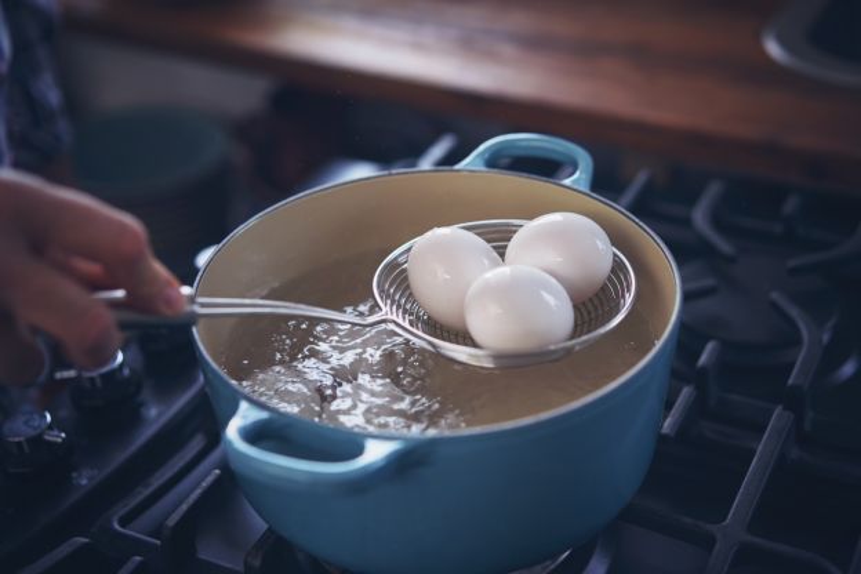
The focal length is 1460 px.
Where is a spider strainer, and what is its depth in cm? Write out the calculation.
Position in the image: (418, 319)
Opposite edges: (100, 298), (629, 307)
Apparent size = √((629 - 100)² + (307 - 298)²) = 529 px
Physical size ≈ 28.6 cm
Depth = focal length × physical size / apparent size = 1460 × 28.6 / 529 = 78.9 cm
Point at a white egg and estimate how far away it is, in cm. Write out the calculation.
Position in the image: (518, 309)
Opposite edges: (464, 307), (573, 313)
Apparent size = √((573 - 464)² + (313 - 307)²) = 109 px
Physical size ≈ 5.5 cm
Depth = focal length × physical size / apparent size = 1460 × 5.5 / 109 = 73.7 cm
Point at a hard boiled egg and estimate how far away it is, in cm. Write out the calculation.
Position in the image: (565, 251)
Opposite edges: (515, 233), (609, 269)
Apparent size = √((609 - 515)² + (269 - 233)²) = 101 px
Physical size ≈ 5.2 cm
Depth = focal length × physical size / apparent size = 1460 × 5.2 / 101 = 75.2 cm
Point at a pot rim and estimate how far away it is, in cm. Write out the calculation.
Position in the image: (482, 428)
Opposite edges: (196, 291), (672, 324)
Apparent size = √((672 - 196)² + (324 - 291)²) = 477 px
Physical size ≈ 20.8 cm
Depth = focal length × physical size / apparent size = 1460 × 20.8 / 477 = 63.7 cm
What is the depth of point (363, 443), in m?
0.624
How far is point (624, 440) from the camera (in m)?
0.665
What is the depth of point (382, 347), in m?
0.773
